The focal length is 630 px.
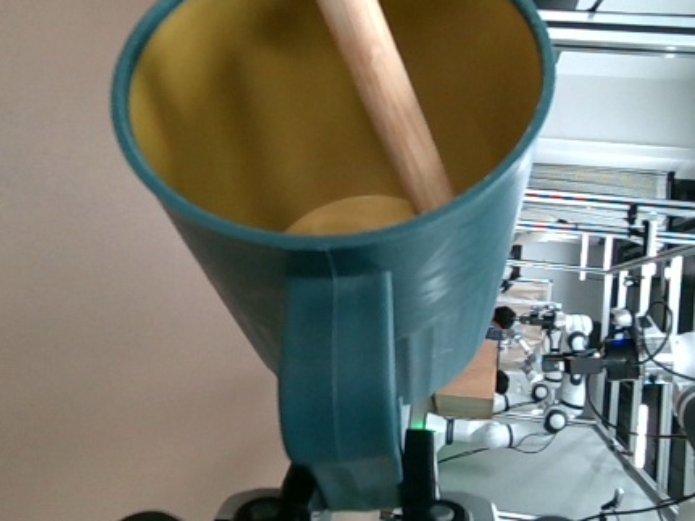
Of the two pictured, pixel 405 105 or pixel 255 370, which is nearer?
pixel 405 105

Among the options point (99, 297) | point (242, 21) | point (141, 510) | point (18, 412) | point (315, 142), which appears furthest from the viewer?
point (141, 510)

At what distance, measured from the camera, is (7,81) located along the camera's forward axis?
0.375m

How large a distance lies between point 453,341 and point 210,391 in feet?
1.950

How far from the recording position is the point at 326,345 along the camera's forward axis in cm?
9.5

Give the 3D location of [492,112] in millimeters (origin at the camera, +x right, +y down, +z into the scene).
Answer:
(33, -33, 137)

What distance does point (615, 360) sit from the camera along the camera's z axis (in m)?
1.109

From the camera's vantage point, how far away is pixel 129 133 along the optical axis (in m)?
0.106

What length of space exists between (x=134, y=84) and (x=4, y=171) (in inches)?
12.27

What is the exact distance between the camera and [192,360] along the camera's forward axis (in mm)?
640

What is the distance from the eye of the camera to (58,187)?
0.429m

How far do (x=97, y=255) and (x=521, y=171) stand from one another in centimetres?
42.9

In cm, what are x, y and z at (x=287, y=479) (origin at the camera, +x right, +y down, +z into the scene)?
(-1.2, 4.7, 13.8)

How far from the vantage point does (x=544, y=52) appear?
109 mm

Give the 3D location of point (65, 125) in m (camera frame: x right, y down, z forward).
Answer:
(-0.186, -0.090, 0.426)

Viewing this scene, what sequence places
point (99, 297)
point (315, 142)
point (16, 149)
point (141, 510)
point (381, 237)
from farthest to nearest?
point (141, 510) → point (99, 297) → point (16, 149) → point (315, 142) → point (381, 237)

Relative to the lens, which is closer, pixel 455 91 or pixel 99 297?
pixel 455 91

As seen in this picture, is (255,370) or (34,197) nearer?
(34,197)

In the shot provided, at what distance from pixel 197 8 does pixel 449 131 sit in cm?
6.5

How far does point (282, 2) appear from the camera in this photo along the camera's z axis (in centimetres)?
13.9

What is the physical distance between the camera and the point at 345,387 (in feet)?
0.304

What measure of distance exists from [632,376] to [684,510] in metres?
0.251

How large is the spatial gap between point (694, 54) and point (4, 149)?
773 millimetres
